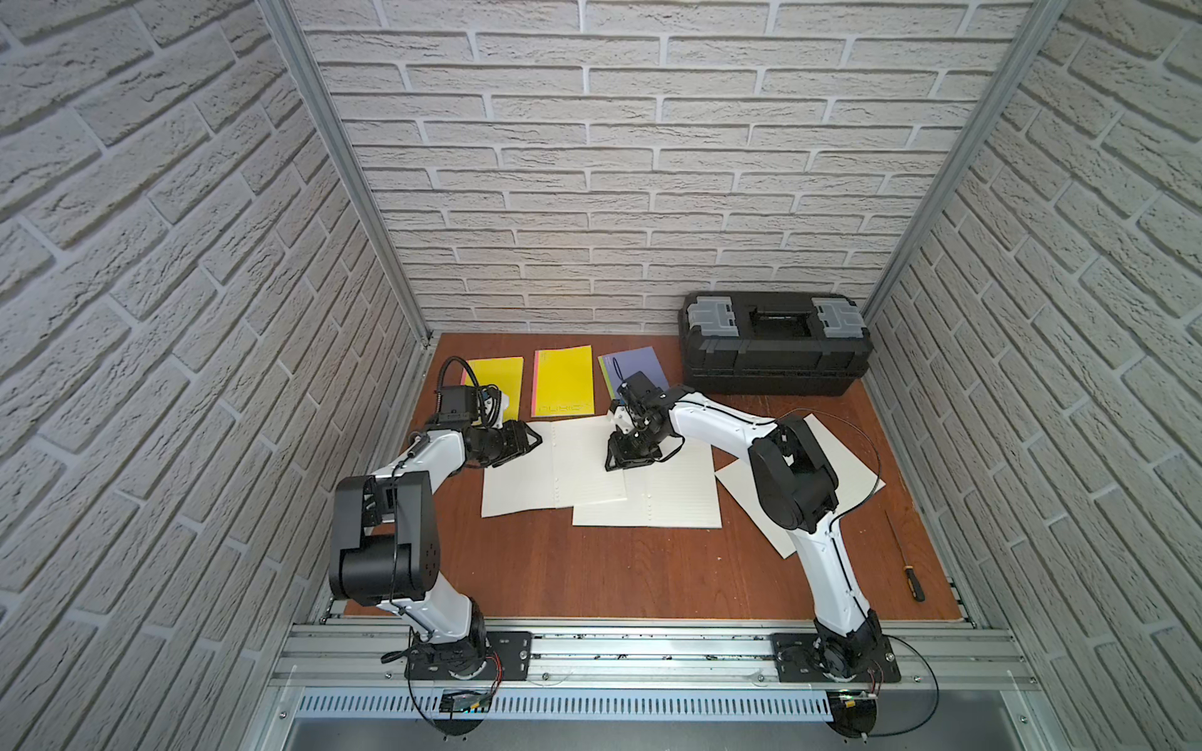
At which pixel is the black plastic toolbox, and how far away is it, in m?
(733, 343), 0.987 m
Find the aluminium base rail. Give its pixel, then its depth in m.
(567, 656), 0.772 m
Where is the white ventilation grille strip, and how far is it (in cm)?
(405, 705), 71.3 cm
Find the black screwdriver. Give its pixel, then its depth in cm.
(913, 581), 83.1 cm
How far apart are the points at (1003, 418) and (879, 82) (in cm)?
62.8
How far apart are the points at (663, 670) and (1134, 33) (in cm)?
112.0
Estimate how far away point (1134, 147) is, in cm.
58.8
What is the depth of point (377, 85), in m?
0.805
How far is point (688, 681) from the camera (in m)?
0.746
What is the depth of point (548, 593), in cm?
82.7
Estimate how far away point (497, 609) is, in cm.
80.7
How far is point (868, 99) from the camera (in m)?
0.820
